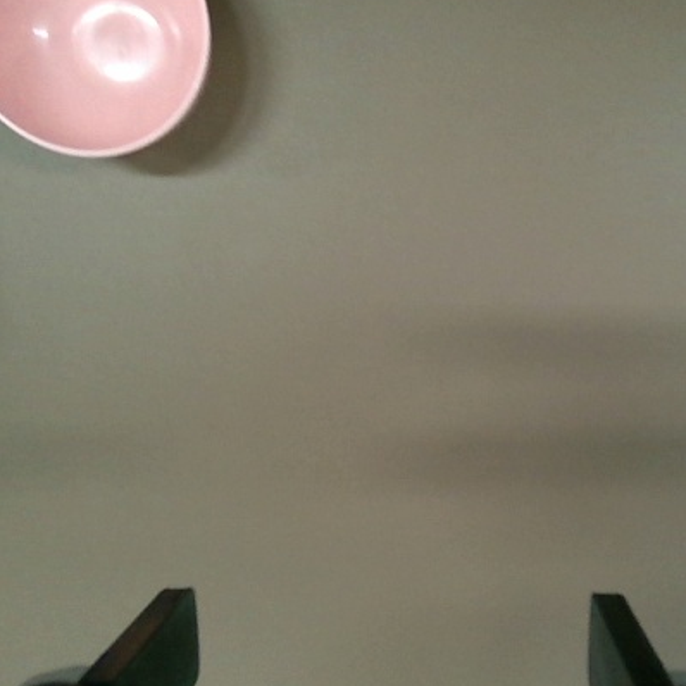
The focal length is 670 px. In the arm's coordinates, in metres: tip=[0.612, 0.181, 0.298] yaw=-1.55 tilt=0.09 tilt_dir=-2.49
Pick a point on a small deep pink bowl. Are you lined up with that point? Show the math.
Small deep pink bowl: at (81, 45)
Spot straight below the gripper: (399, 370)
Offset right in the image ≈ -0.186 m
Offset up in the image ≈ 0.205 m
Image right, in the arm's axes = (cos(yaw), sin(yaw)) = (cos(-1.55), sin(-1.55)) = (0.021, -1.000)
Image up, in the arm's axes = (-sin(yaw), cos(yaw)) = (1.000, 0.021)
Move = offset right × image right + offset up × image up = -0.186 × (0.021, -1.000) + 0.205 × (1.000, 0.021) = (0.201, 0.190) m
Goal = tip + move = (0.612, 0.181) + (0.201, 0.190) = (0.813, 0.371) m
Length of the move = √(0.201² + 0.190²) = 0.277 m
Lined up (within 0.02 m)? 0.277 ≥ 0.02, so no
